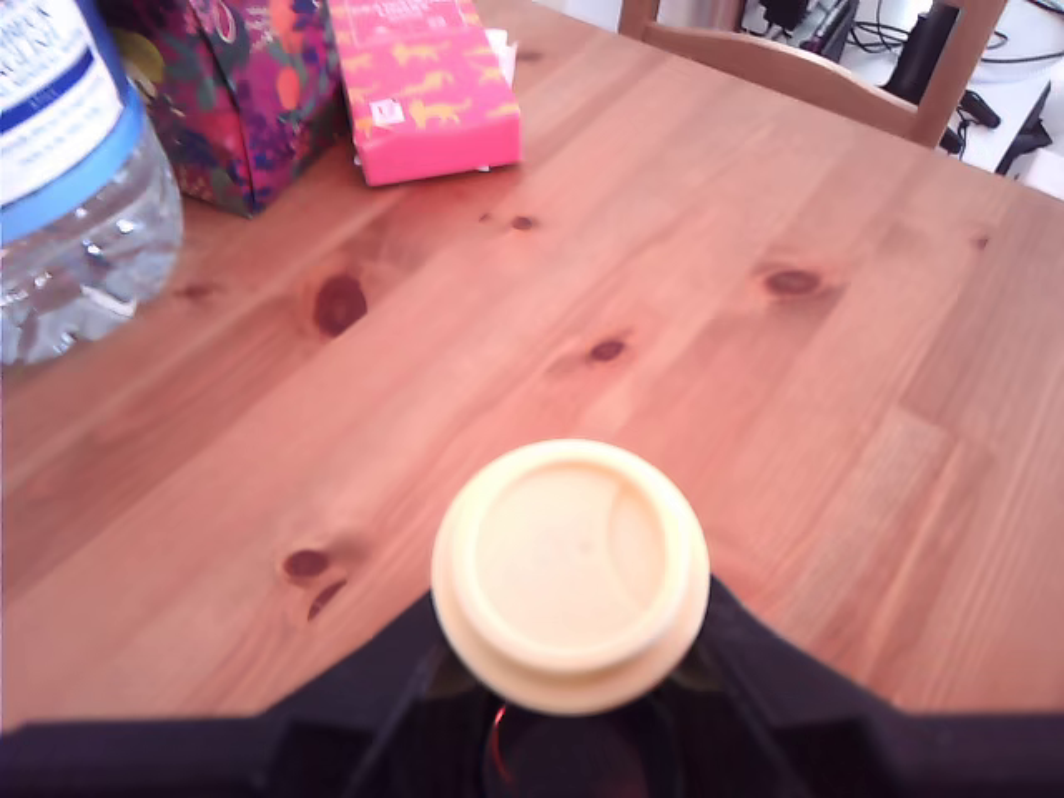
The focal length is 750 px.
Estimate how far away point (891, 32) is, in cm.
116.7
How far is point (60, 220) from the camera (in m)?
0.31
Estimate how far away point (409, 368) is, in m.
0.35
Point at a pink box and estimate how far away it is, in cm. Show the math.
Position in the image: (434, 103)
Endpoints: (347, 95), (500, 68)
Size in pixels = sqrt((500 - 347)^2 + (95 - 68)^2) = 155 px
Actual size ≈ 8.9 cm
Depth = focal length * actual size / size in pixels = 750 * 8.9 / 155 = 43.1 cm
